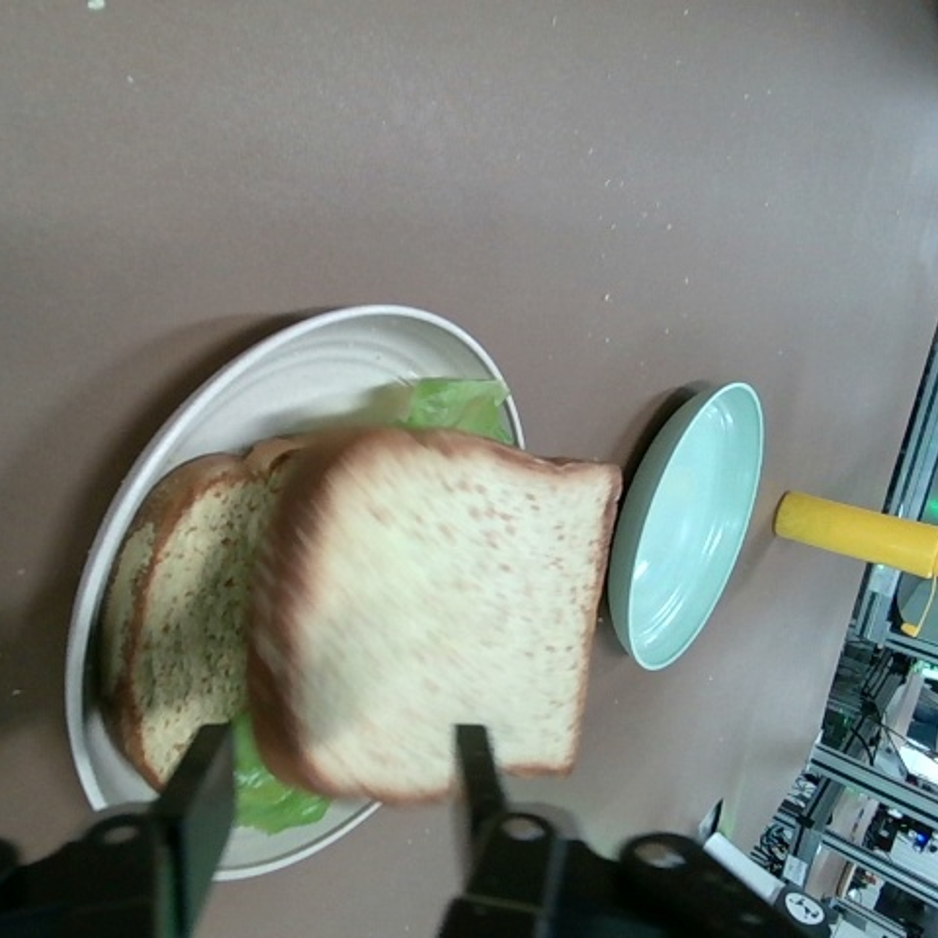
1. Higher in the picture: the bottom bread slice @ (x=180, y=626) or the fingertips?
The bottom bread slice @ (x=180, y=626).
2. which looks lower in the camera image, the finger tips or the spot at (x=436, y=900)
The spot at (x=436, y=900).
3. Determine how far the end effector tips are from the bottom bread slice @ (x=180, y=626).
7.2 cm.
